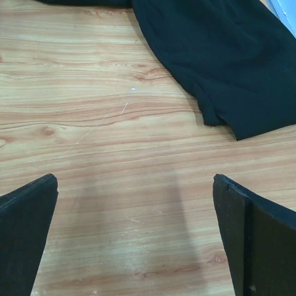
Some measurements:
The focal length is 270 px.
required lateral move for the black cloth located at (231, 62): right
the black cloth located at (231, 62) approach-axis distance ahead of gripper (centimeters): 14.8
